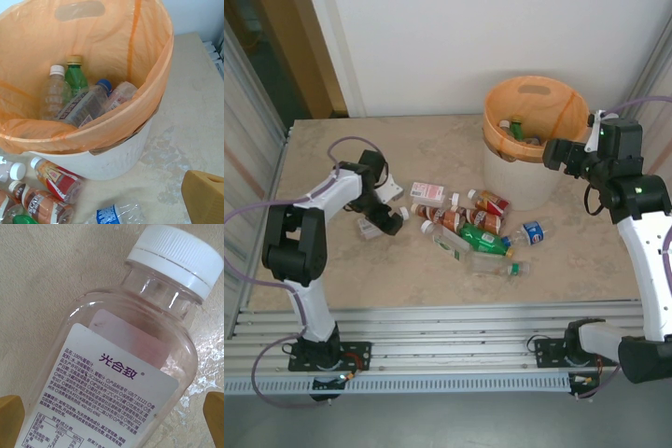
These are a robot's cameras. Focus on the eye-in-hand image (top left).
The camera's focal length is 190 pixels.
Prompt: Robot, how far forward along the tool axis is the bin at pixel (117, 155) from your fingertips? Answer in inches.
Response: 5.5 in

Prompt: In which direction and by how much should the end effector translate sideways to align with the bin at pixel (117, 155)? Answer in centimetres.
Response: right by 4.0 cm

